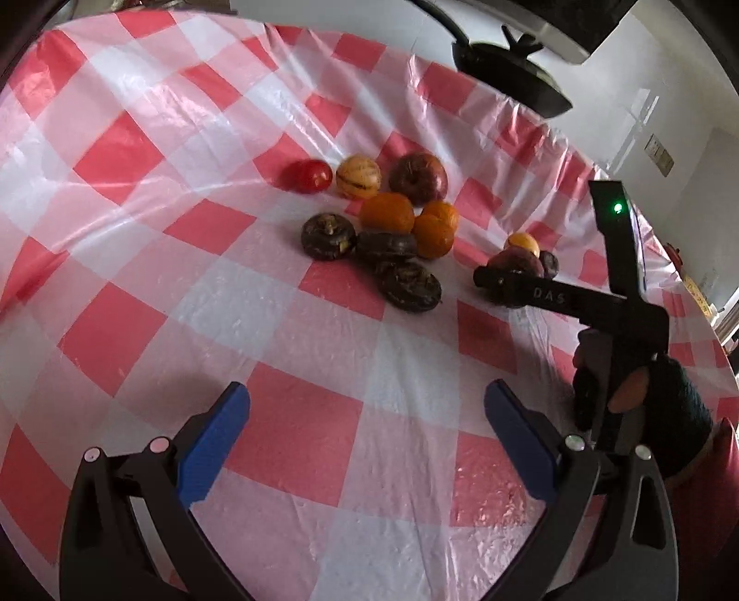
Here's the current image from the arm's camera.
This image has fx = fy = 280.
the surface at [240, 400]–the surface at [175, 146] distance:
18.8 cm
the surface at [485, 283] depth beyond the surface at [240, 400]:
12.5 cm
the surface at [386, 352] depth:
16.4 cm
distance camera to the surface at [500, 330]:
21.7 cm
